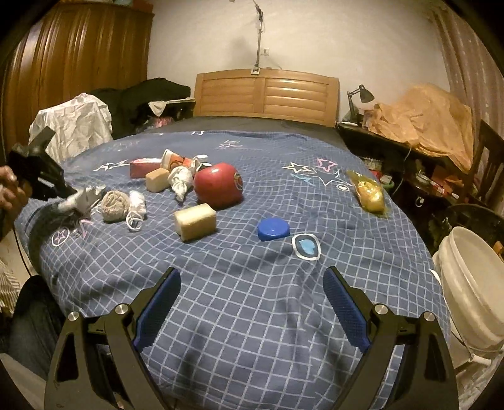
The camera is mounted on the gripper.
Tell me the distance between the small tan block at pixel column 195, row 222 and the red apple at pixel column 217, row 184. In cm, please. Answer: 8.1 cm
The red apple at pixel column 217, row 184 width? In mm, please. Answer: 72 mm
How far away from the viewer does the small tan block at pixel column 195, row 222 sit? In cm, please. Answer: 21.4 cm
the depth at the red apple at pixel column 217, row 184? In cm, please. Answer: 27.3 cm
